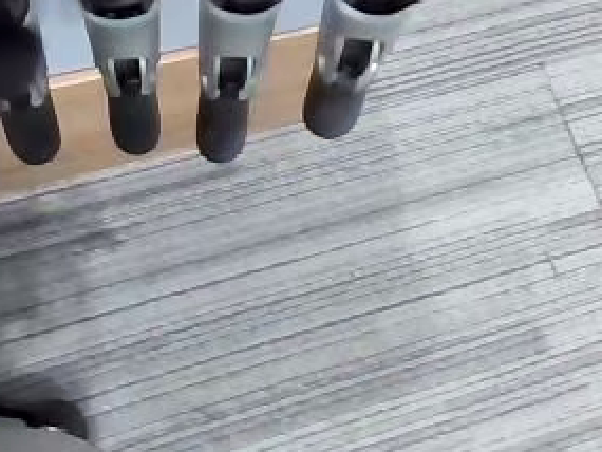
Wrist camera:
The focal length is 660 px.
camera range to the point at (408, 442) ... 568 mm
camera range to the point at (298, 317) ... 558 mm
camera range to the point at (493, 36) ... 643 mm
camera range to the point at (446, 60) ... 628 mm
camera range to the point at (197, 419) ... 521 mm
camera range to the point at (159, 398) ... 514 mm
